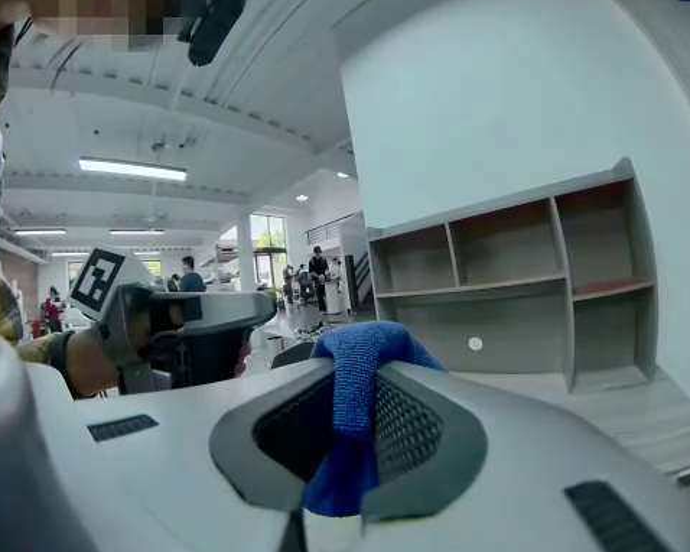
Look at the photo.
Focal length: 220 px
checking depth order, pixel (x=168, y=252) or the cloth near (x=354, y=409) nearer the camera? -> The cloth near (x=354, y=409).
Are the camera and pixel (x=272, y=230) separated by more than 30 ft? -> No.
Check if pixel (x=289, y=234) is closer to camera than pixel (x=189, y=282). -> No.
How far off is pixel (x=468, y=83) from whoever took this picture? -> 1.9 ft.
Which one is less deep in the scene, pixel (x=326, y=372) or pixel (x=207, y=153)? -> Pixel (x=326, y=372).
